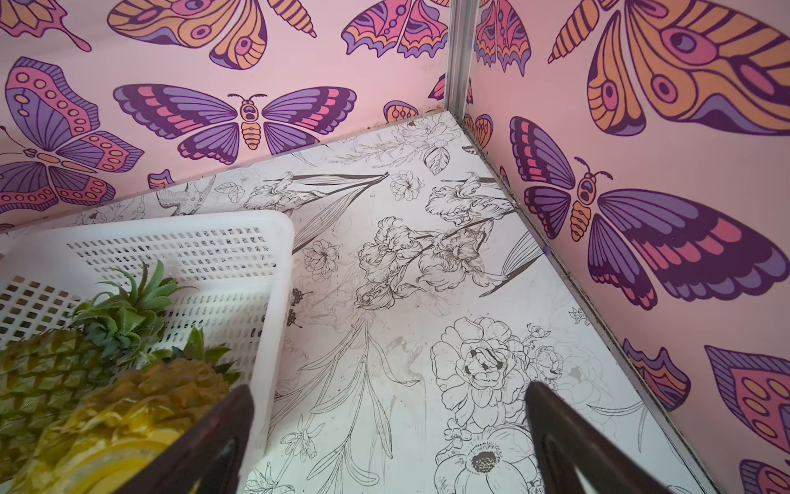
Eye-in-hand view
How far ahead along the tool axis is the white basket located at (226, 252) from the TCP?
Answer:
9.5 inches
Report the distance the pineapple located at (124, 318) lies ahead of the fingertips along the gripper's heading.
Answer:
6.8 inches
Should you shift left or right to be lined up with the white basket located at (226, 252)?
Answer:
left
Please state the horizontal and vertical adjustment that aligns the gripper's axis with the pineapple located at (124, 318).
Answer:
left 11.5 inches, then down 4.6 inches
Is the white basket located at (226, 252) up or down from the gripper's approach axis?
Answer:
down
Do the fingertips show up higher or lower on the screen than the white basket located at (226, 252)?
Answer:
lower
